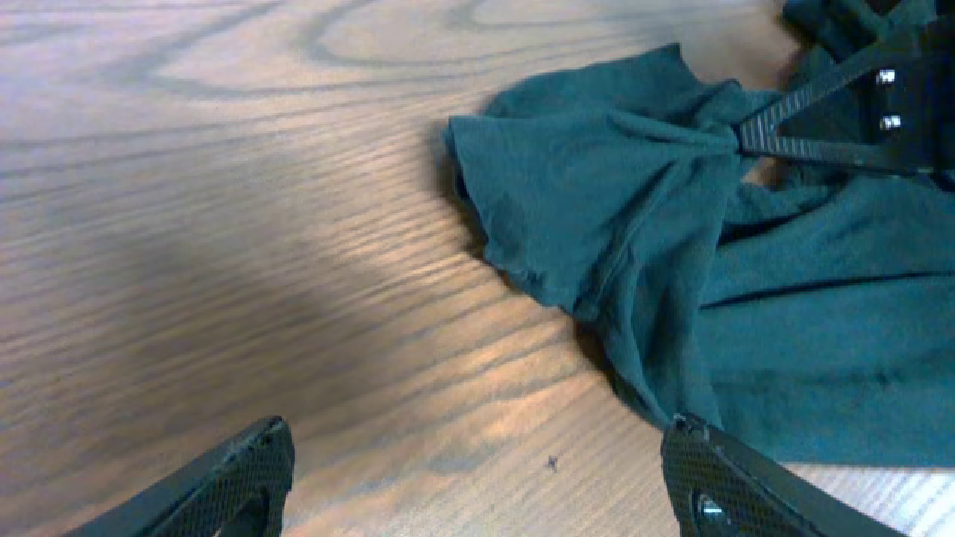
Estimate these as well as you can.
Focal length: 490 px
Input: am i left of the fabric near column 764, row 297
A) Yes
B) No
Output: A
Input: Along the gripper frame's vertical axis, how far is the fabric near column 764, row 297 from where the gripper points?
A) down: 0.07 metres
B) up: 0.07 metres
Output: A
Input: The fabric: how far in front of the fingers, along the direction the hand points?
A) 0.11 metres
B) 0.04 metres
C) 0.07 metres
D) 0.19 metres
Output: D
